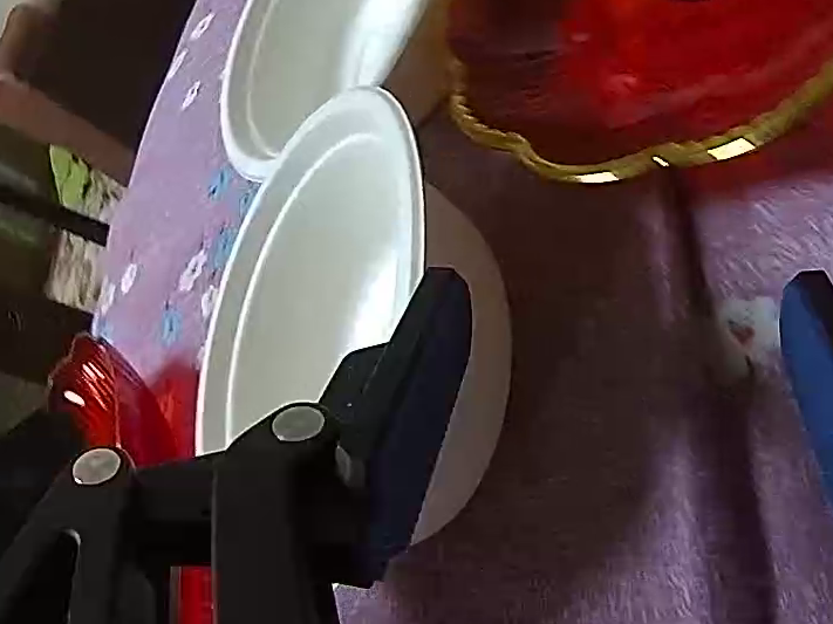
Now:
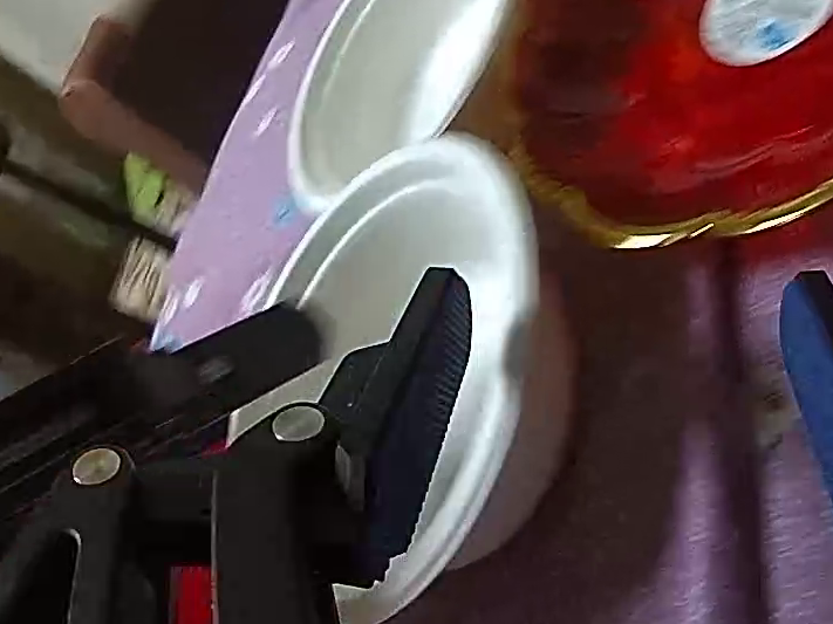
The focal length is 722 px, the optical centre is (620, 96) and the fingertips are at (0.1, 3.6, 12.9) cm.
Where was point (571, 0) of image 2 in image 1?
out of view
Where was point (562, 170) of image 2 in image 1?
[504, 114]
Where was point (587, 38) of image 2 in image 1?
out of view
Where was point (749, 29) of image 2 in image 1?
out of view
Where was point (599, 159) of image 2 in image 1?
[542, 101]
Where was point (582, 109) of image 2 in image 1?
[522, 52]
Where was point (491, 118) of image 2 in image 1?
[430, 68]
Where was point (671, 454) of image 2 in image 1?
[641, 396]
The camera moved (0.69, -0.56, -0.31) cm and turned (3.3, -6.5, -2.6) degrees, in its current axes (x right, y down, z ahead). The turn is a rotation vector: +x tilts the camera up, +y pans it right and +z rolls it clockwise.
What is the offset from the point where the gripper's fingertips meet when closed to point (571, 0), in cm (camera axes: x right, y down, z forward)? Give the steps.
Same point in image 1: out of view, so can't triangulate
Depth by eye ~ 23.0 cm
Right of the camera = (x - centre x) * depth / focal length = (571 - 620) * 23.0 / 722 = -1.6 cm
Down from the camera = (y - centre y) * depth / focal length = (0 - 96) * 23.0 / 722 = -3.1 cm
Offset = (right, down, depth) - fingertips = (-1.6, -3.1, 23.0) - (0.1, 3.6, 12.9) = (-1.7, -6.7, 10.1) cm
Would the fingertips close on that exact spot? no
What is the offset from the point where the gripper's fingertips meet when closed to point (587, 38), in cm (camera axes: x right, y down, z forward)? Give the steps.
Same point in image 1: out of view, so can't triangulate
Depth by eye ~ 22.7 cm
Right of the camera = (x - centre x) * depth / focal length = (587 - 620) * 22.7 / 722 = -1.0 cm
Down from the camera = (y - centre y) * depth / focal length = (38 - 96) * 22.7 / 722 = -1.8 cm
Offset = (right, down, depth) - fingertips = (-1.0, -1.8, 22.7) - (0.1, 3.6, 12.9) = (-1.1, -5.4, 9.8) cm
Would the fingertips close on that exact spot? no
